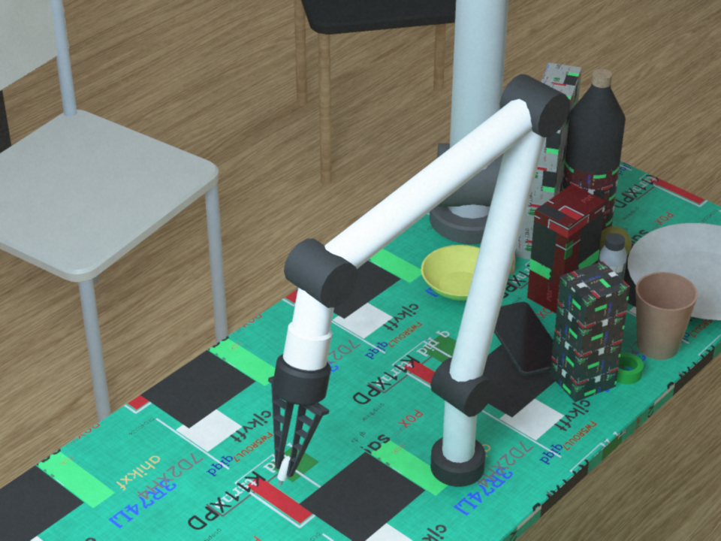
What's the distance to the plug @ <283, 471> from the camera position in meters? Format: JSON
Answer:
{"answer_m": 1.85}
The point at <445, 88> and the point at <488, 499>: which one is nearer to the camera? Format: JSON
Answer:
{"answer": "point at <488, 499>"}
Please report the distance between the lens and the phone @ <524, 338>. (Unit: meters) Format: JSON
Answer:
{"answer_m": 2.36}
